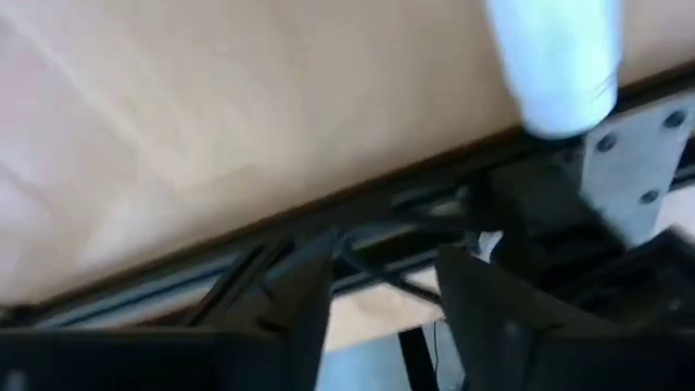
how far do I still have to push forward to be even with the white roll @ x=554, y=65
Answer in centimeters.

5.8

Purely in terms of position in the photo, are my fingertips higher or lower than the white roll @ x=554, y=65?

lower

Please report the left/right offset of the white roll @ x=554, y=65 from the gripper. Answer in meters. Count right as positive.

+0.074

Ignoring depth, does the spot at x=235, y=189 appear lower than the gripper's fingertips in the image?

no

